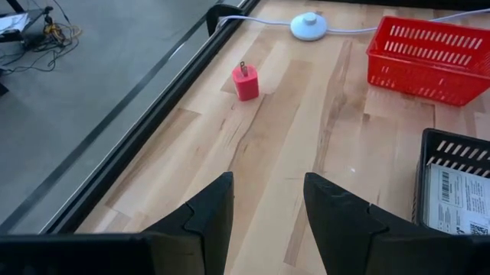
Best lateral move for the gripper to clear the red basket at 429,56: left.
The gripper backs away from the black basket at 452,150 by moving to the left.
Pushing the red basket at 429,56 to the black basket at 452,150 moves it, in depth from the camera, closer
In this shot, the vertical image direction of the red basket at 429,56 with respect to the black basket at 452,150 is up.
